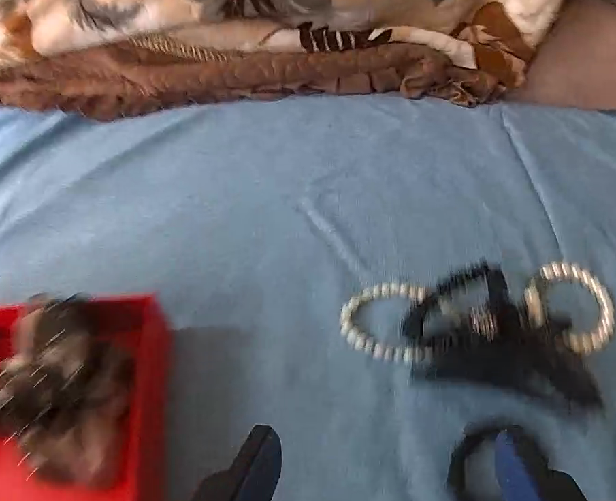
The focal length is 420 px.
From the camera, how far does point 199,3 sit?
319mm

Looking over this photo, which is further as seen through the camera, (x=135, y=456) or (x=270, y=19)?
(x=270, y=19)

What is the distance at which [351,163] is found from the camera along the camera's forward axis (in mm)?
326

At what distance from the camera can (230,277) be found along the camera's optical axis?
259 mm

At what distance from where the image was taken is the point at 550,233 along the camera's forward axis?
27.4 cm

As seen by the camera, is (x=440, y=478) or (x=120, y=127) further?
(x=120, y=127)

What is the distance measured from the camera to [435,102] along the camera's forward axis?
15.63 inches

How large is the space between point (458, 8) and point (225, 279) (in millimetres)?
342

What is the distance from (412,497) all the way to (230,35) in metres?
0.395

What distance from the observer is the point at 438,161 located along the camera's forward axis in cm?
32.8

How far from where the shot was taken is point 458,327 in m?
0.197

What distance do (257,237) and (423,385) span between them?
0.143m

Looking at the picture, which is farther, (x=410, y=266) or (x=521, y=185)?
(x=521, y=185)

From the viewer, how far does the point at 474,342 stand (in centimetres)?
18.9

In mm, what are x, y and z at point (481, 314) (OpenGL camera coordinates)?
(86, -31, -193)

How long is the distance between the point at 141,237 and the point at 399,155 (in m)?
0.209

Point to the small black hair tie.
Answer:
(472, 474)

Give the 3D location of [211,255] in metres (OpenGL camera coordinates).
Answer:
(-0.064, -0.002, -0.272)
